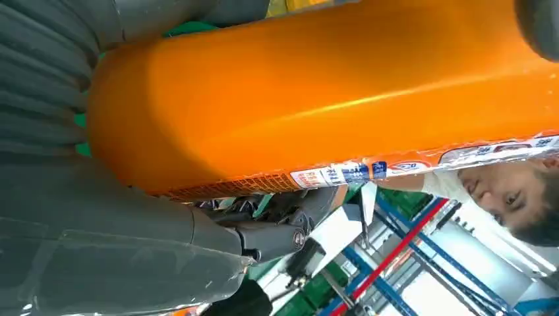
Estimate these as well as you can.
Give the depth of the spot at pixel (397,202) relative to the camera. About 252.0 cm from the camera.
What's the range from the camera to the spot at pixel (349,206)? It's 88.3 cm away.
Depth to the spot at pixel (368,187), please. The camera is 91.6 cm from the spot at pixel (368,187).
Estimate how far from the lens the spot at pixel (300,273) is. It's roughly 86.0 cm from the lens.
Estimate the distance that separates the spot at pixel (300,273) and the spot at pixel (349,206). It comes to 25.3 cm.
